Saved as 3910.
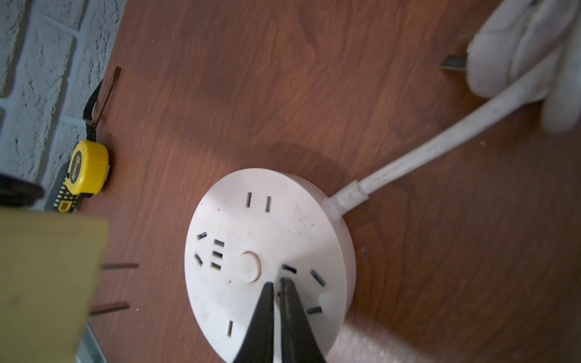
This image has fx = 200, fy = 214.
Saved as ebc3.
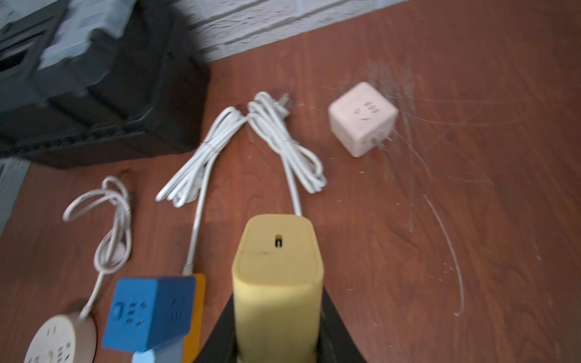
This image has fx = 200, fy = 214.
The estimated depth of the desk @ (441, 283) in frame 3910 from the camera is 9.1 centimeters.
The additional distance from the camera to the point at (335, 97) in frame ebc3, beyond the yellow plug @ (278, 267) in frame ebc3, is 26.7 centimeters.
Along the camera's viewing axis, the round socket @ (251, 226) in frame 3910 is 10.4 centimeters out.
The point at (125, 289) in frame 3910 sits 20.1 centimeters from the camera.
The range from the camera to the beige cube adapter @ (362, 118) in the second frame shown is 24.2 centimeters.
